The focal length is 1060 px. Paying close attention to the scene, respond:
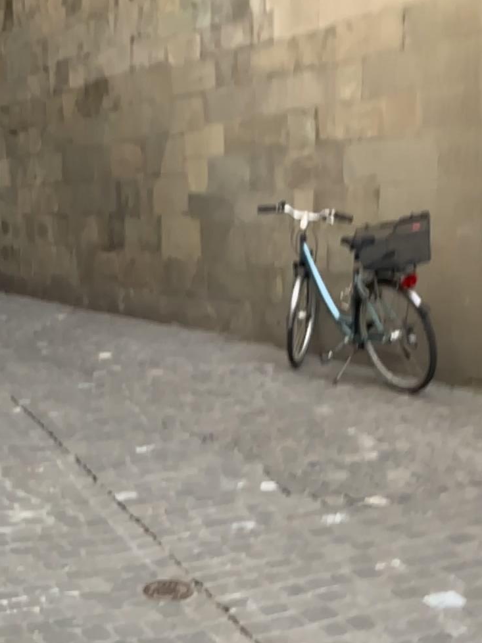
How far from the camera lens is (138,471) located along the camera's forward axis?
16.2 ft

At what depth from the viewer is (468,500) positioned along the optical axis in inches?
168

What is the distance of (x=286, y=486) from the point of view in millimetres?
4626

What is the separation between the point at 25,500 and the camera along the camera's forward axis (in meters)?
4.57

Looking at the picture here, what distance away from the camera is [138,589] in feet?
11.9

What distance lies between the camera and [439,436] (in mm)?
5070

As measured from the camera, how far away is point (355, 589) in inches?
142

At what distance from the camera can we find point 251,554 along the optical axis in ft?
13.1
